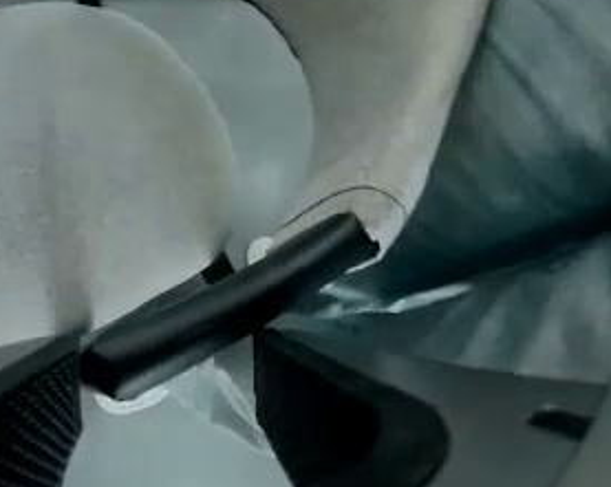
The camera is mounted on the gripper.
<question>In this picture, how far from the camera is the surface at (195, 463)?</question>
<answer>0.627 m</answer>
<question>Tell me the distance from the camera to the surface at (254, 463).</question>
<answer>0.696 m</answer>
<question>What is the direct line distance between the surface at (84, 470) and the surface at (254, 463)?</question>
<answer>0.346 m</answer>
<question>how much further back is the surface at (206, 71) compared to the surface at (98, 415)</question>
<answer>0.358 m</answer>
<question>Is the surface at (84, 470) less than 0.4 m from the camera? Answer yes or no.</question>
<answer>no</answer>
